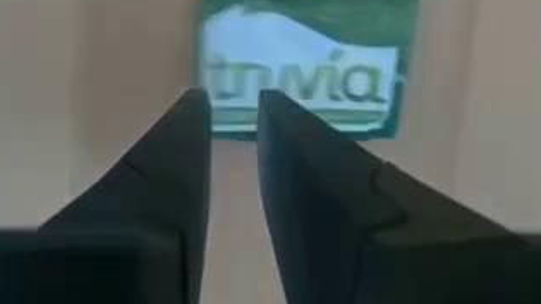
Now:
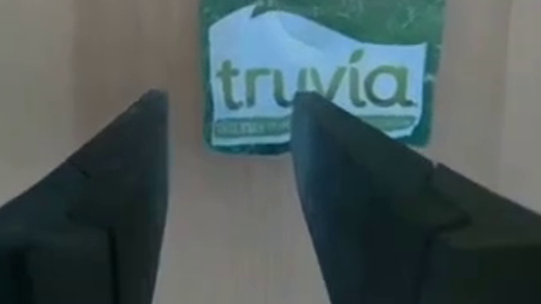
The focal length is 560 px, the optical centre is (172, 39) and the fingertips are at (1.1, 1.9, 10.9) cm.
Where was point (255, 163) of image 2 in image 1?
[240, 148]
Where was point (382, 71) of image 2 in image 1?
[357, 70]
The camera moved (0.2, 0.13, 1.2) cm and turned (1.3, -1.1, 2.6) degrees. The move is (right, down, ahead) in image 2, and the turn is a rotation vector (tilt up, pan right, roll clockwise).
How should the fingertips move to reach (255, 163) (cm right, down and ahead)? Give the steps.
In image 1: (240, 148)
Lens distortion: small
With the camera's turn undone = (240, 148) rotated by (-1.3, 1.1, -2.6) degrees = (256, 158)
Parallax in y = 158 - 163 = -5 px, too small to triangulate
Depth by eye ~ 11.7 cm
Right of the camera = (x - centre x) * depth / focal length = (255 - 172) * 11.7 / 560 = 1.7 cm
Down from the camera = (y - centre y) * depth / focal length = (163 - 39) * 11.7 / 560 = 2.6 cm
Offset = (right, down, depth) - fingertips = (1.7, 2.6, 11.7) - (1.1, 1.9, 10.9) = (0.6, 0.7, 0.8) cm
Is that point where the fingertips would close? yes
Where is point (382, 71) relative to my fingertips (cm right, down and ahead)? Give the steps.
In image 1: (357, 70)
Lens distortion: small
With the camera's turn undone = (357, 70) rotated by (-1.3, 1.1, -2.6) degrees = (371, 74)
Parallax in x = 371 - 382 = -11 px
Pixels from centre = 371 - 172 = 199 px
Depth = (focal length * move right - pixels from centre * move ahead) / parallax = (560 * 0.2 - 199 * 1.2) / (-11) = (112 - 238.8) / (-11) = -126.8 / (-11) = 11.5 cm
Right of the camera = (x - centre x) * depth / focal length = (382 - 172) * 11.5 / 560 = 4.3 cm
Down from the camera = (y - centre y) * depth / focal length = (71 - 39) * 11.5 / 560 = 0.7 cm
Offset = (right, down, depth) - fingertips = (4.3, 0.7, 11.5) - (1.1, 1.9, 10.9) = (3.2, -1.2, 0.6) cm
Is that point where the fingertips would close? maybe
